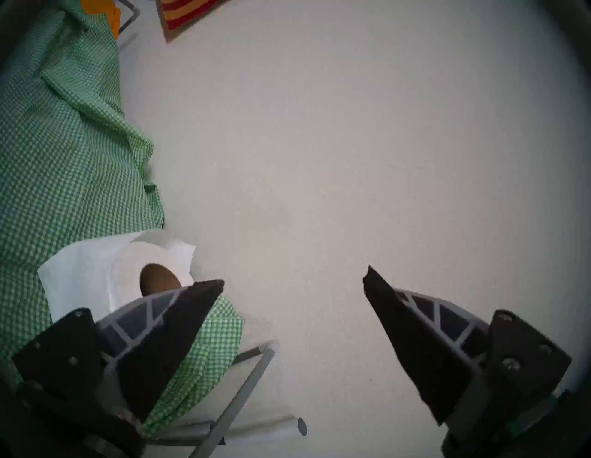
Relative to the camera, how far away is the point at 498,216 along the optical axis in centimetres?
29.2

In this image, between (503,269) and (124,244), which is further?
(503,269)

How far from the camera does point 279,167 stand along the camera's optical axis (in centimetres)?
37.6

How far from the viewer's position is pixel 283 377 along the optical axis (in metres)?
0.366

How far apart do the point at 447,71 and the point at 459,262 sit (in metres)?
0.306

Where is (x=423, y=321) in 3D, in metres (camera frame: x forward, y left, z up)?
(0.068, -0.043, -0.032)

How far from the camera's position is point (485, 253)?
0.297 metres

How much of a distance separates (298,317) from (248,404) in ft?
0.680

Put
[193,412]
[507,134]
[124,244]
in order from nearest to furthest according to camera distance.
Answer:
[124,244] → [507,134] → [193,412]

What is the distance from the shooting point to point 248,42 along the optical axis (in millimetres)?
398

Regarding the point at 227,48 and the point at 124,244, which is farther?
the point at 227,48

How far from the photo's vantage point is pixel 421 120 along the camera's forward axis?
1.058ft

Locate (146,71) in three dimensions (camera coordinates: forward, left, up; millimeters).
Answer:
(462, 348, 365)

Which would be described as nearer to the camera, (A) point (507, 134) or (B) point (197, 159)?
(A) point (507, 134)

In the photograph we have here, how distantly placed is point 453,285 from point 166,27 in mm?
826

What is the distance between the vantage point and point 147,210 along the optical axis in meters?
0.337

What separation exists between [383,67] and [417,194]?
0.713 ft

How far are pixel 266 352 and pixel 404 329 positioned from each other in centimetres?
26.8

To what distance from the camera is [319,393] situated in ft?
1.150

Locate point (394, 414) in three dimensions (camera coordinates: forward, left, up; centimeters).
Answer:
(31.9, -17.2, -31.9)

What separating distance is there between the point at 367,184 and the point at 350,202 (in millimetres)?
38

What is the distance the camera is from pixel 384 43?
1.101 ft

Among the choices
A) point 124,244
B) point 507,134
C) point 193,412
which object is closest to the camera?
point 124,244
